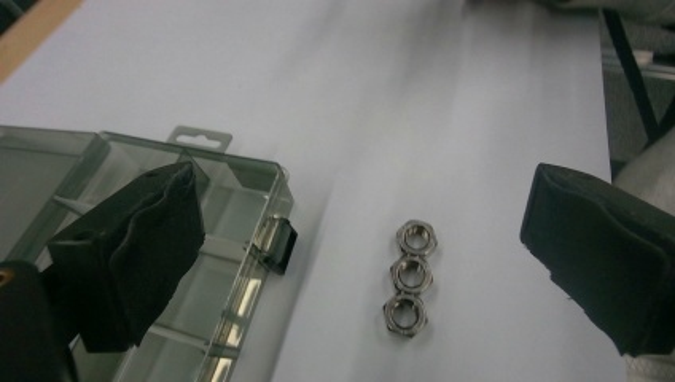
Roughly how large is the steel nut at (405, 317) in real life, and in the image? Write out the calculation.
Actual size ≈ 2.1 cm
Edges: (401, 293), (409, 335)
Size in pixels = sqrt((409 - 401)^2 + (335 - 293)^2) = 43 px
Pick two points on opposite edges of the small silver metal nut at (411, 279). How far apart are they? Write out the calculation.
Actual size ≈ 2.0 cm
Edges: (411, 257), (411, 293)
Size in pixels = 293 - 257 = 36 px
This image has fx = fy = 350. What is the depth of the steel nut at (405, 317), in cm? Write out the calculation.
Distance from the camera = focal length * actual size / size in pixels = 350 * 2.1 / 43 = 17.1 cm
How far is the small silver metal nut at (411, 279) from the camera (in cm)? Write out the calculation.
Distance from the camera = focal length * actual size / size in pixels = 350 * 2.0 / 36 = 19.4 cm
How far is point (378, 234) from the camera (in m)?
0.208
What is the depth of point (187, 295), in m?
0.202
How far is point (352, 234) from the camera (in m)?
0.210
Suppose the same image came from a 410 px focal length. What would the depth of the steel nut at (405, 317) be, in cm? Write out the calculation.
Distance from the camera = focal length * actual size / size in pixels = 410 * 2.1 / 43 = 20.0 cm
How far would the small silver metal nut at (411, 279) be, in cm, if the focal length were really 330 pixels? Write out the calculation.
Distance from the camera = focal length * actual size / size in pixels = 330 * 2.0 / 36 = 18.3 cm
